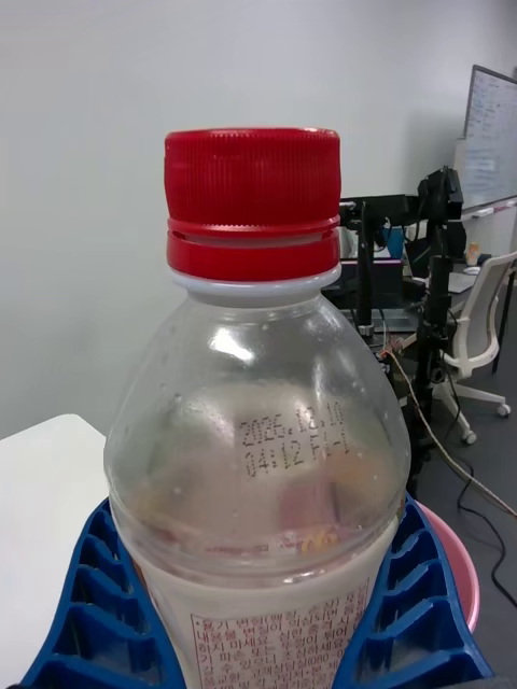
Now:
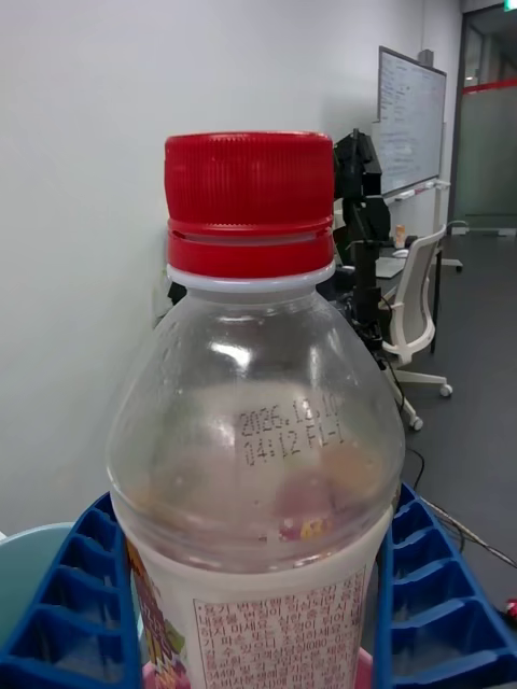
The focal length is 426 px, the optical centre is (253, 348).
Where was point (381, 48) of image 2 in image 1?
[475, 67]
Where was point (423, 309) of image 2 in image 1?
[489, 327]
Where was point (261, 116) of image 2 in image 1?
[348, 130]
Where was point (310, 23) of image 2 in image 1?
[406, 41]
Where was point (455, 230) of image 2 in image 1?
out of view
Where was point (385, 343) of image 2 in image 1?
[446, 355]
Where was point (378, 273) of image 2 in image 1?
[450, 288]
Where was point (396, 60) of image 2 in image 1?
[490, 78]
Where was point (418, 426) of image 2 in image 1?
[471, 440]
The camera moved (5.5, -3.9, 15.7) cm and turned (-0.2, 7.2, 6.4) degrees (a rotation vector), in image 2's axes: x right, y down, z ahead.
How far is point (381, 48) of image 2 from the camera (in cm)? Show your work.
Match in image 1: (475, 67)
Lens distortion: too large to triangulate
Estimated depth: about 257.8 cm
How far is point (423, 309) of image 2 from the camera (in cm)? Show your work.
Match in image 1: (489, 327)
Lens distortion: small
With the camera's turn undone = (489, 327) rotated by (0.2, -7.2, -6.4) degrees = (420, 305)
Parallax in y = 305 - 309 = -4 px, too small to triangulate
Estimated depth: about 214.3 cm
